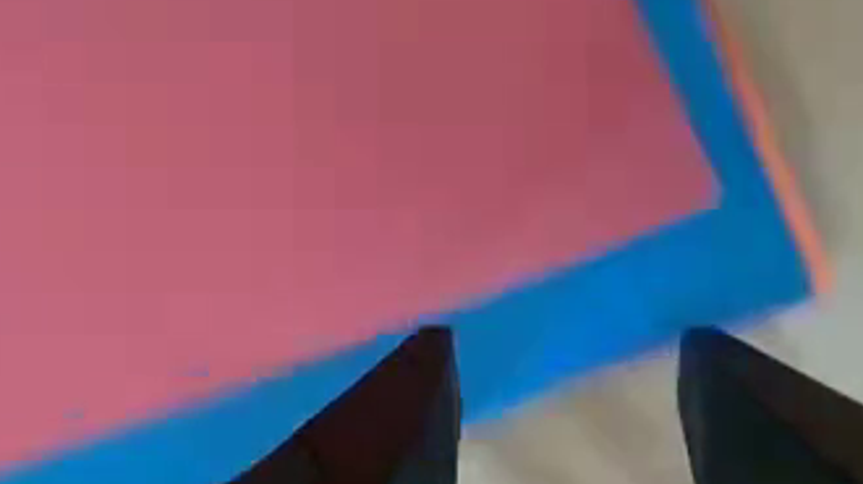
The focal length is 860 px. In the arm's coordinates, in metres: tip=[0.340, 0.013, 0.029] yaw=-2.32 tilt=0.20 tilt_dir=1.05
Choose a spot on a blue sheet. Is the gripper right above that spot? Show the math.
Blue sheet: at (647, 283)
Going straight down, the gripper lands at: (611, 256)
Offset right in the picture ≈ 0.007 m
Offset up in the picture ≈ -0.004 m
Picture right, in the arm's axes = (cos(yaw), sin(yaw)) = (cos(-2.32), sin(-2.32)) = (-0.681, -0.732)
Picture up, in the arm's axes = (-sin(yaw), cos(yaw)) = (0.732, -0.681)
Move = offset right × picture right + offset up × picture up = 0.007 × (-0.681, -0.732) + (-0.004) × (0.732, -0.681) = (-0.008, -0.002) m
New position = tip + move = (0.340, 0.013) + (-0.008, -0.002) = (0.332, 0.011) m
Distance to move = √((-0.008)² + (-0.002)²) = 0.008 m
Lined up (within 0.02 m)? 0.008 < 0.02, so yes
